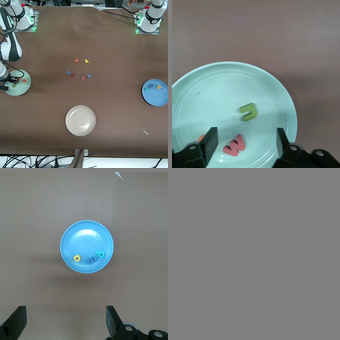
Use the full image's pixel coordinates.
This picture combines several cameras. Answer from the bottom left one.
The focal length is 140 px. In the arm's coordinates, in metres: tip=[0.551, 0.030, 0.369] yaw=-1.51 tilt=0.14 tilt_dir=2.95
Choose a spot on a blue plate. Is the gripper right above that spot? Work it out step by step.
Blue plate: at (81, 235)
Spot straight below the gripper: (75, 252)
Gap right in the image ≈ 0.022 m
Gap up in the image ≈ 0.065 m
Image right, in the arm's axes = (cos(yaw), sin(yaw)) = (cos(-1.51), sin(-1.51)) = (0.061, -0.998)
Image up, in the arm's axes = (-sin(yaw), cos(yaw)) = (0.998, 0.061)
Move = gap right × image right + gap up × image up = 0.022 × (0.061, -0.998) + 0.065 × (0.998, 0.061) = (0.066, -0.018) m
Goal = tip + move = (0.551, 0.030) + (0.066, -0.018) = (0.617, 0.012) m
Length of the move = √(0.066² + (-0.018)²) = 0.068 m
Lined up (within 0.02 m)? 0.068 ≥ 0.02, so no
